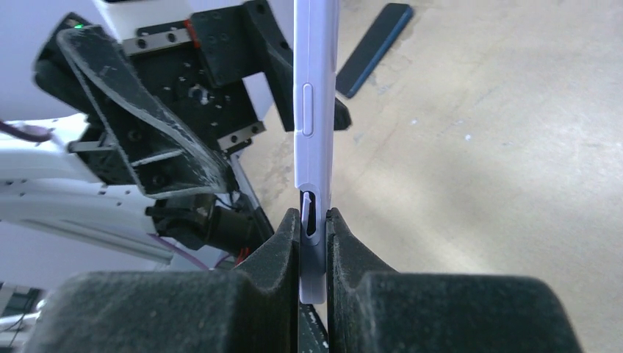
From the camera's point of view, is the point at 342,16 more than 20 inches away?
yes
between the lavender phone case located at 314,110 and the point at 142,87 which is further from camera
point at 142,87
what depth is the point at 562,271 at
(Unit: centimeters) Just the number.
19.4
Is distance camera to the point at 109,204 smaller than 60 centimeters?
yes
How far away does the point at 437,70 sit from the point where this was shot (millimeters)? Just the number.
347
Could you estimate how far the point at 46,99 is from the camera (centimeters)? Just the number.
56.0
